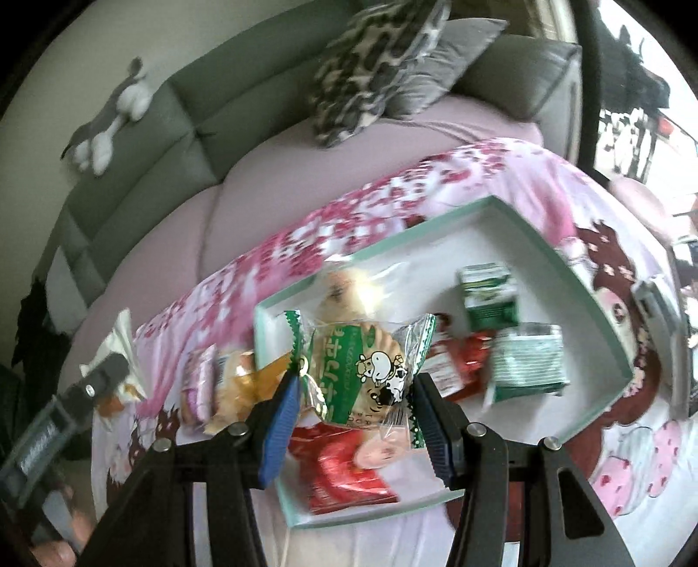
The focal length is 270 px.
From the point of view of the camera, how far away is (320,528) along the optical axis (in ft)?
0.499

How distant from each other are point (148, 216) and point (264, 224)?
757 millimetres

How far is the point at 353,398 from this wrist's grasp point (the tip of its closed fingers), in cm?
2.5

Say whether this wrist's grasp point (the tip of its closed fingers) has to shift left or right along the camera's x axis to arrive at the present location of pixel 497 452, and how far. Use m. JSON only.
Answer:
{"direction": "right", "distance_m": 0.039}

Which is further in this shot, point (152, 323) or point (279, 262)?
point (152, 323)

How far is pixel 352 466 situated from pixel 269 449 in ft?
0.406

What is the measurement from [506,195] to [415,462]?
315 mm

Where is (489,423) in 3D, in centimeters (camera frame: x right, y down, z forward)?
(10.4, 8.9, 17.3)

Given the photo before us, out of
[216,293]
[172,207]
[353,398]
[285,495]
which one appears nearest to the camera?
[353,398]

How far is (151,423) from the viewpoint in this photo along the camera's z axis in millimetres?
299

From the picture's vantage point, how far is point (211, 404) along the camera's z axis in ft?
0.876

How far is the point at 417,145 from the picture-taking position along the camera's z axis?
1.317ft

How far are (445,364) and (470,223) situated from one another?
0.170m

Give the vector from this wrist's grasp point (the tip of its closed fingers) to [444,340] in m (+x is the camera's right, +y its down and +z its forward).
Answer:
(0.067, -0.012, 0.065)

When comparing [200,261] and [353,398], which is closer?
[353,398]

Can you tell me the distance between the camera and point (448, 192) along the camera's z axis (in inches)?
12.34

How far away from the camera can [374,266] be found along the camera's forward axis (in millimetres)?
284

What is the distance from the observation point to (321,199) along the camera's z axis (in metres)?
0.408

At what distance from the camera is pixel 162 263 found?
586mm

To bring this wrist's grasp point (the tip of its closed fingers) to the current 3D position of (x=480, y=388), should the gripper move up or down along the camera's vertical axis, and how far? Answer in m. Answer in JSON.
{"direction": "down", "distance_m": 0.021}

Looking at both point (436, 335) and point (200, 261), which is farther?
point (200, 261)

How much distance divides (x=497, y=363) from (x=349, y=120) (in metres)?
0.503

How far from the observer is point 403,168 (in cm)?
38.3

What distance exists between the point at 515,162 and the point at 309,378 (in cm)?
39.9

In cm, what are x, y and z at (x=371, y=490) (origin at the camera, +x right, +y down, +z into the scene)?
(1.2, 13.0, 15.9)

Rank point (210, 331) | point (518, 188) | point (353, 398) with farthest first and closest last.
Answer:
1. point (210, 331)
2. point (518, 188)
3. point (353, 398)

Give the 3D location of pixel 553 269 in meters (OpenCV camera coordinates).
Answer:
(0.185, -0.035, 0.198)
